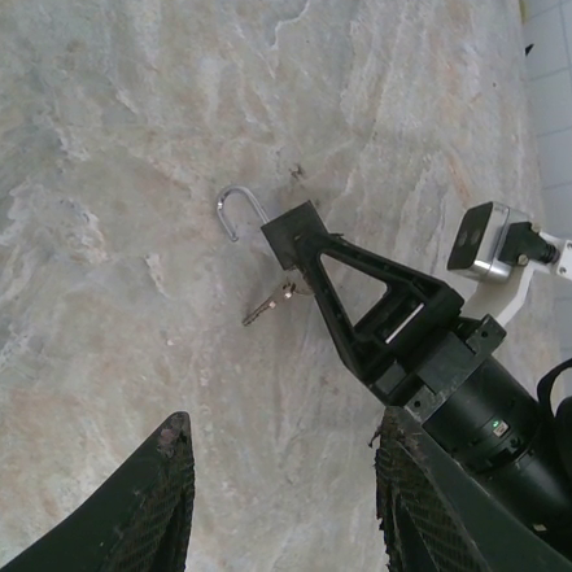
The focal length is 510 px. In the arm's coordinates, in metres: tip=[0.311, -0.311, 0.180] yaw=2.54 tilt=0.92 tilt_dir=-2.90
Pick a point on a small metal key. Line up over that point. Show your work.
Small metal key: at (273, 301)
Going straight down, the gripper lands at: (30, 386)
Gap right in the picture ≈ 0.130 m
Gap up in the picture ≈ 0.043 m
Picture right, in the arm's axes = (cos(yaw), sin(yaw)) = (cos(2.54), sin(2.54)) = (-0.824, 0.566)
Picture up, in the arm's axes = (-sin(yaw), cos(yaw)) = (-0.566, -0.824)
Move = gap right × picture right + gap up × picture up = 0.130 × (-0.824, 0.566) + 0.043 × (-0.566, -0.824) = (-0.131, 0.038) m
Target = tip + move = (0.311, -0.311) + (-0.131, 0.038) = (0.180, -0.273) m
Distance to move = √((-0.131)² + 0.038²) = 0.136 m
Lined up to begin with (within 0.02 m)? 0.136 ≥ 0.02, so no
